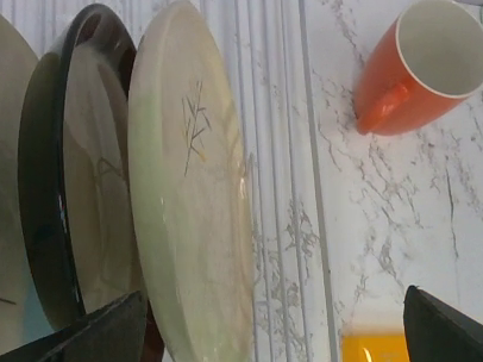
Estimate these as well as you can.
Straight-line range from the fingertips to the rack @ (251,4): 0.359m.
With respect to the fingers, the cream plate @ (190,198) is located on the left.
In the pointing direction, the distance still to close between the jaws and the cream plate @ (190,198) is 0.071m.
